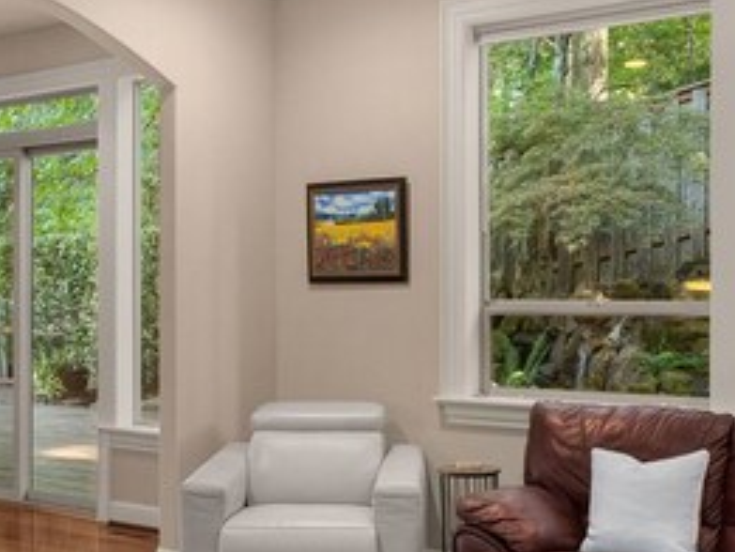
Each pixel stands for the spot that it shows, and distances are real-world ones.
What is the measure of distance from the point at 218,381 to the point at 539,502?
1922mm

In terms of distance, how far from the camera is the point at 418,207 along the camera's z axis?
210 inches

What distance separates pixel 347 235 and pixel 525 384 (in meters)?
1.11

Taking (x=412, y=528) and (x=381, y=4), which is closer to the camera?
(x=412, y=528)

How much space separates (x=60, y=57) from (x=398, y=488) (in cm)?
381

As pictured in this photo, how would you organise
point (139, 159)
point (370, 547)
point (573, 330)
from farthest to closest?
point (139, 159) > point (573, 330) > point (370, 547)

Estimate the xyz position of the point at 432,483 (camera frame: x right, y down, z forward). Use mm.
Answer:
(300, 956, 5272)

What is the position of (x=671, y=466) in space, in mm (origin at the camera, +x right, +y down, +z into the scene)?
(1072, 670, 4011)

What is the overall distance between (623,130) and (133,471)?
3.40 meters

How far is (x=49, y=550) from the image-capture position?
5952mm

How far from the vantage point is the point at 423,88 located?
5330 mm

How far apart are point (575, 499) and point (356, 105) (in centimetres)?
224

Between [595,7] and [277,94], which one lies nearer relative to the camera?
[595,7]

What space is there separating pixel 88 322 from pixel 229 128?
207 cm

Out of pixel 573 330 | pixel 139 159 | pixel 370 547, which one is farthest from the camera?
pixel 139 159

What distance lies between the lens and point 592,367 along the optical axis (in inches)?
198

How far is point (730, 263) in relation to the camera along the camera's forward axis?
450cm

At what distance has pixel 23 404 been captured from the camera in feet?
24.0

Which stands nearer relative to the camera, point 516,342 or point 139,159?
point 516,342

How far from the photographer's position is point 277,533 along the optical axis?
4349 mm

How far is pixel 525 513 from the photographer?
13.2ft

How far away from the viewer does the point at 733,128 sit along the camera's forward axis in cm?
451

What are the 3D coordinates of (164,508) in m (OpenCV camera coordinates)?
(-0.96, 1.11, 5.47)
